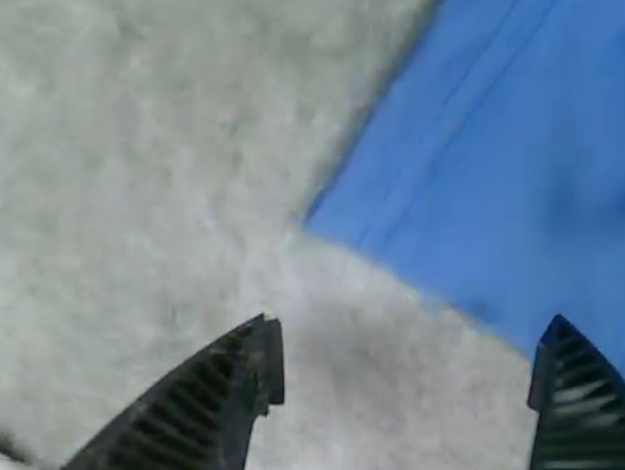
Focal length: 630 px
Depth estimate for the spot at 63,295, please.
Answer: 6.4 inches
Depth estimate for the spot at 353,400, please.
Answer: 6.7 inches
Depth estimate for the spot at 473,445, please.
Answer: 6.8 inches
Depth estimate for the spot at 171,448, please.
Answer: 3.7 inches
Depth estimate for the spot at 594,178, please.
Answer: 5.2 inches
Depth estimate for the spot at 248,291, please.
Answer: 6.1 inches
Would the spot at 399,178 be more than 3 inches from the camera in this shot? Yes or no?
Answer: yes
